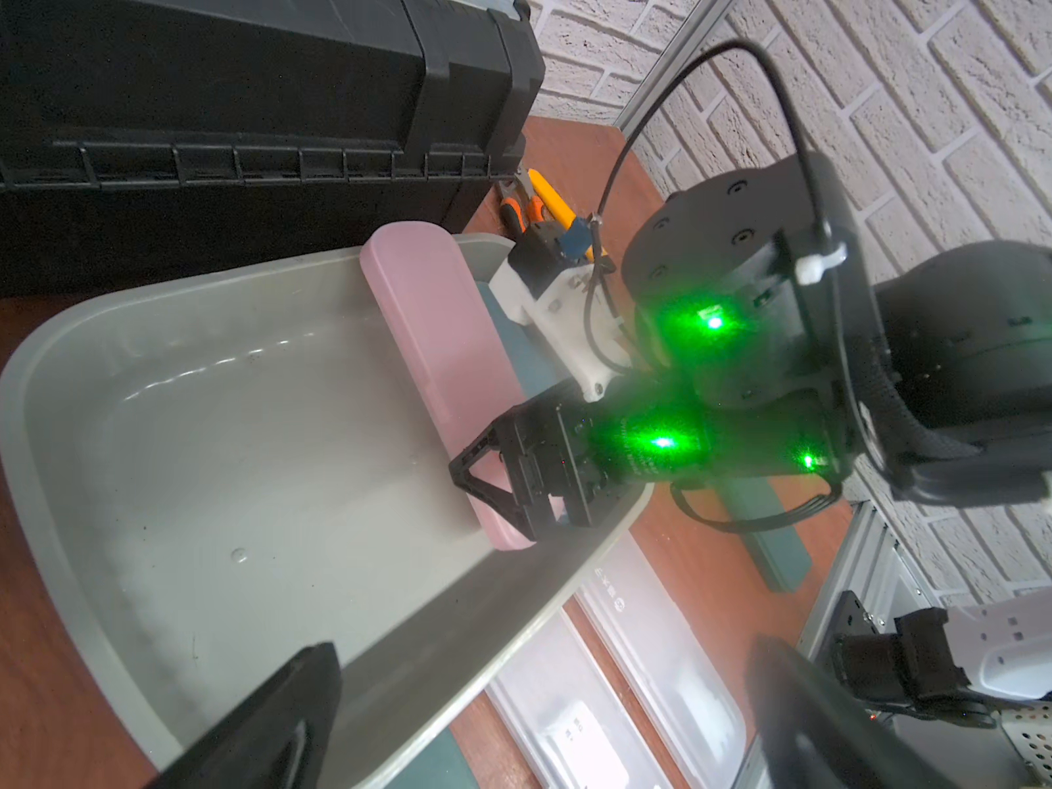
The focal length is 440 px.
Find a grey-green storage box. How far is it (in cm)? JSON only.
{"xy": [97, 409], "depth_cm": 23.0}
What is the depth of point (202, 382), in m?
0.270
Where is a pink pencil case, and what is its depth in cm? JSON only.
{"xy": [430, 327], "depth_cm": 29.4}
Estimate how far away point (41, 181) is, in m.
0.186
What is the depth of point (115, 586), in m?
0.211
